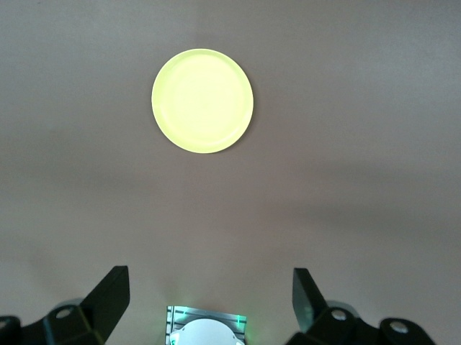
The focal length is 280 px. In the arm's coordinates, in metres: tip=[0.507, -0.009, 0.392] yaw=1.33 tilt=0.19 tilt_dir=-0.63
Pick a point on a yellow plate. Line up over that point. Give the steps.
Yellow plate: pixel (202, 95)
Going straight down, the gripper lands at: (238, 146)
Error right in the image: about -0.065 m
Error up in the image: about 0.098 m
Image right, in the arm's axes = (cos(yaw), sin(yaw)) = (cos(1.33), sin(1.33)) = (0.238, 0.971)
Image up, in the arm's axes = (-sin(yaw), cos(yaw)) = (-0.971, 0.238)
Move = error right * image right + error up * image up = -0.065 * (0.238, 0.971) + 0.098 * (-0.971, 0.238) = (-0.111, -0.040) m
Target = tip + move = (0.507, -0.009) + (-0.111, -0.040) = (0.396, -0.049) m
Length of the move = sqrt((-0.111)^2 + (-0.040)^2) = 0.118 m
Lined up already (within 0.02 m)? 0.118 >= 0.02, so no
